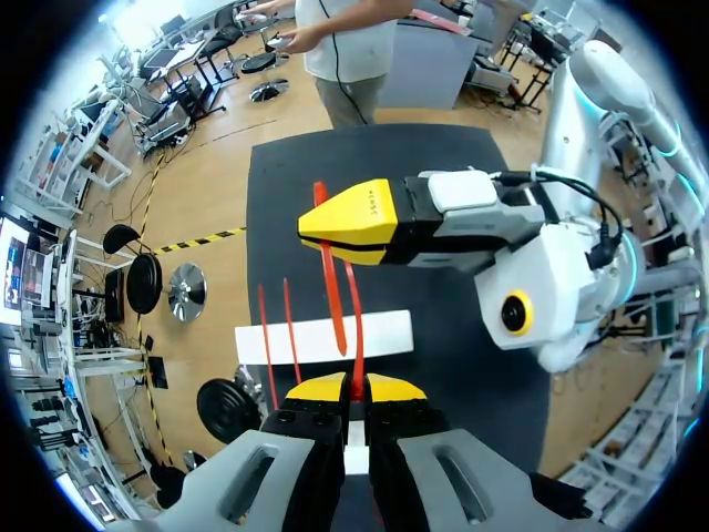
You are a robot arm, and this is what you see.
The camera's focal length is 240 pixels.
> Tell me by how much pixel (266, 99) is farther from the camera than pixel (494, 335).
138 cm, approximately.
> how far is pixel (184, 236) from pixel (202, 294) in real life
The distance is about 47 cm.
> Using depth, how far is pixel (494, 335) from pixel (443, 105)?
Around 198 cm, point to point.
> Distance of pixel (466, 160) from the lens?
Roughly 51 cm from the viewpoint.
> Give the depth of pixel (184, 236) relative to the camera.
I'd say 130 cm.
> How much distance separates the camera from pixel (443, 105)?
Roughly 143 cm from the viewpoint.
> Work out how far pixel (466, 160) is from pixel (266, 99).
The distance is about 194 cm.
